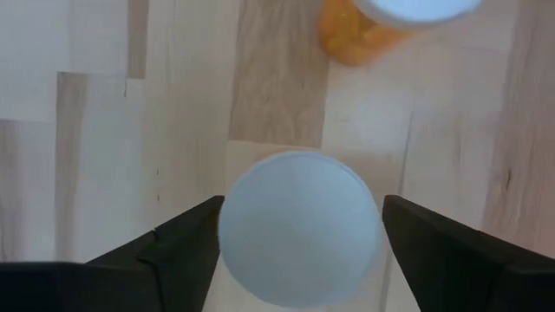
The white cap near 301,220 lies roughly 34 millimetres from the fingertips.
